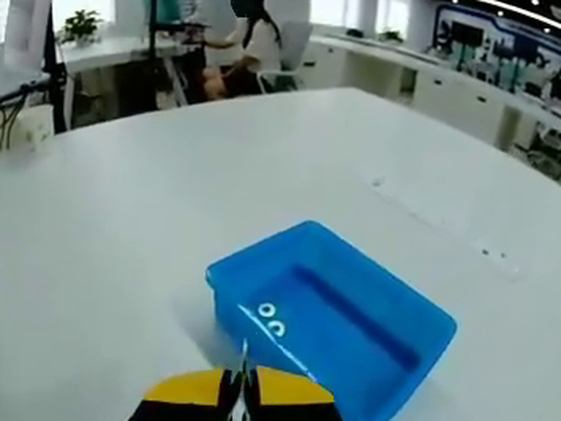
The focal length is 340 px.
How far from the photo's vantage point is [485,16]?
4741 mm

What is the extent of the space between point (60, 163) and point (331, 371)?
1.615ft

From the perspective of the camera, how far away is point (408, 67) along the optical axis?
243.4 centimetres

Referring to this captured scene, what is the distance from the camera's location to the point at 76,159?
1.541 feet

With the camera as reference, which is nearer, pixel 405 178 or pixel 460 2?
pixel 405 178

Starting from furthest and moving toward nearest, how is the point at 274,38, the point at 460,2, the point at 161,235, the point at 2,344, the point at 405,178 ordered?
the point at 460,2 → the point at 274,38 → the point at 405,178 → the point at 161,235 → the point at 2,344

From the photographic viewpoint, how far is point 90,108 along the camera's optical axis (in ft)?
6.457

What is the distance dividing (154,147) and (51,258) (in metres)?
0.290

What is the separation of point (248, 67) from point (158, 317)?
2.008 metres

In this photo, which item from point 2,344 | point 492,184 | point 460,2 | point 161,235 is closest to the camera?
point 2,344

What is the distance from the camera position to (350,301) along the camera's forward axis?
0.288 m

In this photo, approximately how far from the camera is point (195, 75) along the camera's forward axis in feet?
7.095

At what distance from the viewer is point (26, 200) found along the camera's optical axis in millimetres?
360

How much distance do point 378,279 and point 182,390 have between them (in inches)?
8.46

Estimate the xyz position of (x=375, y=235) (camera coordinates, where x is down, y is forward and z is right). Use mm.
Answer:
(30, 393, 115)

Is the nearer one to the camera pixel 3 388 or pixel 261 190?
pixel 3 388

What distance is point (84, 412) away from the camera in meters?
0.171

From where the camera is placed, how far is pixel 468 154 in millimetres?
710

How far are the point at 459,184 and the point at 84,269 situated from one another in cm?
59.6

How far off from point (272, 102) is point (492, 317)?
0.706 meters

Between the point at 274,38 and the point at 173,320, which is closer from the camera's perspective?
the point at 173,320

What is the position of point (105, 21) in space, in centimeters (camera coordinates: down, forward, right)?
(-241.7, 329.9, -213.7)

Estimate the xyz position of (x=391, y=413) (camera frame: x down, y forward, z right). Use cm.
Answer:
(11.5, 15.9, 6.7)
